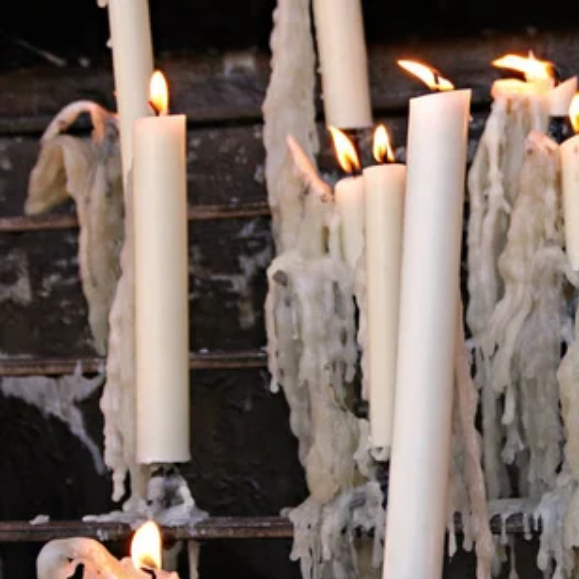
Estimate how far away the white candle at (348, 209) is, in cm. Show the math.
Edges: (342, 130), (353, 274)
Real size: about 6.7 cm
Apparent size = sqrt((353 - 342)^2 + (274 - 130)^2) = 144 px
Focal length: about 3420 px
Depth = focal length * real size / apparent size = 3420 * 6.7 / 144 = 159.1 cm
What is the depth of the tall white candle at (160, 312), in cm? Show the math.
Edges: (158, 116), (162, 463)
Real size: about 15.7 cm
Apparent size = sqrt((162 - 158)^2 + (463 - 116)^2) = 347 px
Depth = focal length * real size / apparent size = 3420 * 15.7 / 347 = 154.7 cm
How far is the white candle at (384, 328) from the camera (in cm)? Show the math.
Edges: (384, 165), (383, 457)
Real size: about 13.0 cm
Apparent size = sqrt((384 - 383)^2 + (457 - 165)^2) = 292 px
Depth = focal length * real size / apparent size = 3420 * 13.0 / 292 = 152.3 cm
